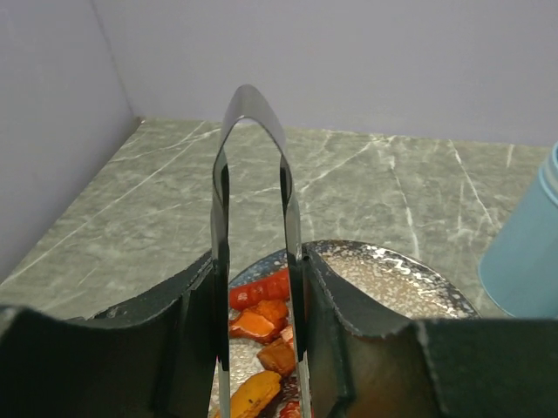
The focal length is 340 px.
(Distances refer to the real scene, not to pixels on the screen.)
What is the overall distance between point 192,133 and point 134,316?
555 millimetres

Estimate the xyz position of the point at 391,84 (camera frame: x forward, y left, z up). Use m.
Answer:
(0.510, -0.172, 0.192)

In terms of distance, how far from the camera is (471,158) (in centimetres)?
50.9

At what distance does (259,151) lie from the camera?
54.6 cm

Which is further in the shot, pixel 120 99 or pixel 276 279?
pixel 120 99

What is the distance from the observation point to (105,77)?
1.875 ft

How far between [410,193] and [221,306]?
0.397 metres

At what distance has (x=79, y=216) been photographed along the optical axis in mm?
465

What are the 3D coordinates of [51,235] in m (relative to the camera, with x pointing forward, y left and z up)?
(0.443, 0.296, -0.032)

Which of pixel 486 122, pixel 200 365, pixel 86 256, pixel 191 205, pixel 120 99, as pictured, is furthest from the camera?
pixel 120 99

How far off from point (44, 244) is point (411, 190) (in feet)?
1.607

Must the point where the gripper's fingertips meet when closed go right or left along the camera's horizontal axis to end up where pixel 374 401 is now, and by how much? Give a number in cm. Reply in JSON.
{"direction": "right", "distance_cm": 2.0}

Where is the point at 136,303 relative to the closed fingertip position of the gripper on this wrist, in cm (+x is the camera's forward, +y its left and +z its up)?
(-6.6, 2.9, -0.5)

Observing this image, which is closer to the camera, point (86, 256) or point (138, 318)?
point (138, 318)

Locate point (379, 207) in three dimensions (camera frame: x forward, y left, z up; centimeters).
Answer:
(44.7, -13.4, 0.5)

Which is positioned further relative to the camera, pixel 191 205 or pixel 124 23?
pixel 124 23

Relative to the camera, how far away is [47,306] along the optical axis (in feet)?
1.219

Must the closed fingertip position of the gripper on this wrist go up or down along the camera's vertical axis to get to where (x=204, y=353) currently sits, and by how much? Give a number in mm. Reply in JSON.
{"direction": "down", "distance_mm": 25}

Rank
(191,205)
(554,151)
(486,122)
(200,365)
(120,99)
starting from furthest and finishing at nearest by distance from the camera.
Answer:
(120,99) > (486,122) > (191,205) > (554,151) > (200,365)

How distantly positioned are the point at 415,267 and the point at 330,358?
32.2 cm

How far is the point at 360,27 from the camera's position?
0.467 metres

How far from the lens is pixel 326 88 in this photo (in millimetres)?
538

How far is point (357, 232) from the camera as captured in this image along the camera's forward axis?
421 millimetres

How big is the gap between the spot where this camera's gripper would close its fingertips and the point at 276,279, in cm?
19.6

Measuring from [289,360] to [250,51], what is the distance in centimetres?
44.6

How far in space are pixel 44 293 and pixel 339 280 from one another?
1.328 ft

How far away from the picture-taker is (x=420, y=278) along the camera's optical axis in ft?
1.158
